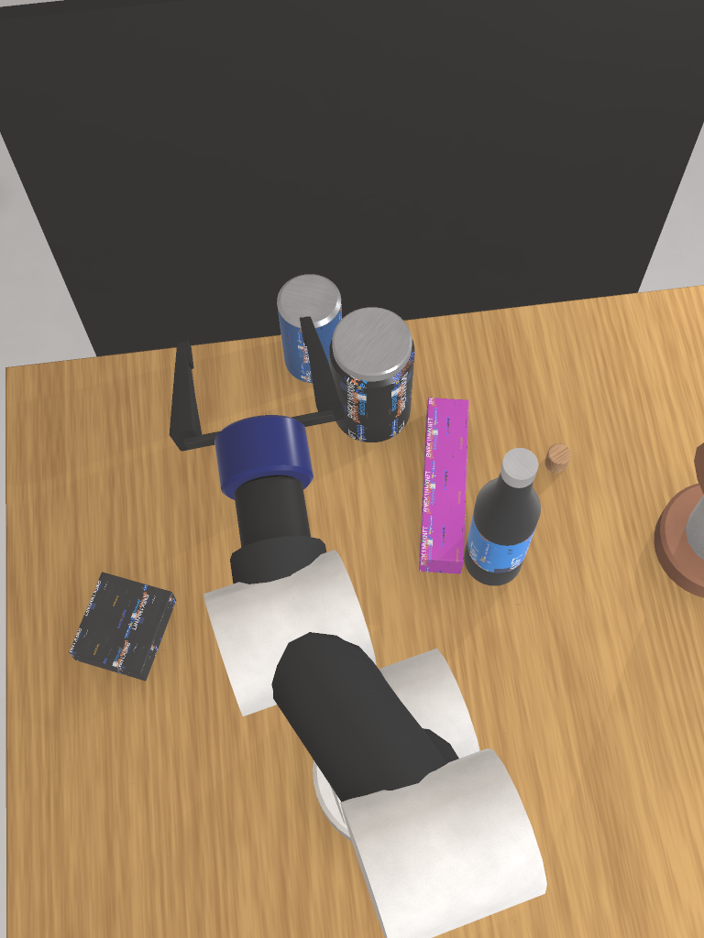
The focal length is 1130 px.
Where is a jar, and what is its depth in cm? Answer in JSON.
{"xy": [373, 373], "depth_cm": 108.8}
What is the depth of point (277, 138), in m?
1.503
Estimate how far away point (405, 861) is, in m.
0.747
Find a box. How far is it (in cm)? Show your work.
Location: (123, 626)
Edge pixels: (106, 668), (138, 583)
Span in pixels = sqrt((138 - 106)^2 + (668 - 583)^2) = 91 px
True span ≈ 8.9 cm
Distance from the camera = focal length * true span / span in pixels = 1130 * 8.9 / 91 = 110.5 cm
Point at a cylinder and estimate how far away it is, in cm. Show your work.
Location: (557, 458)
Edge pixels: (553, 472), (562, 444)
Span in pixels = sqrt((562 - 553)^2 + (472 - 444)^2) = 29 px
True span ≈ 3.1 cm
Distance from the camera = focal length * true span / span in pixels = 1130 * 3.1 / 29 = 120.8 cm
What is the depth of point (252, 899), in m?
1.029
